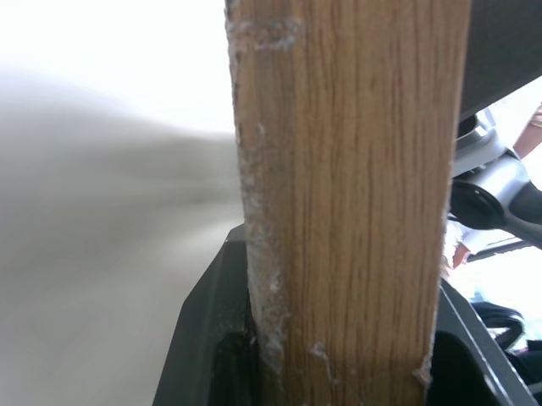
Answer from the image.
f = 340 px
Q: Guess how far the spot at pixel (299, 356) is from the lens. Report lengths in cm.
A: 5.9 cm.
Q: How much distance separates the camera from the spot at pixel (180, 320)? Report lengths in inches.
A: 2.5 in.
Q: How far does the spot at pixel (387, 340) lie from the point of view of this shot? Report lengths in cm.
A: 5.8 cm.
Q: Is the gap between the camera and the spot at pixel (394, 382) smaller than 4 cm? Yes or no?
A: No.
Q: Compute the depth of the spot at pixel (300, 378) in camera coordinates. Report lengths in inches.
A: 2.4 in.
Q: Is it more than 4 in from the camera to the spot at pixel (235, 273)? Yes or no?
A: No.
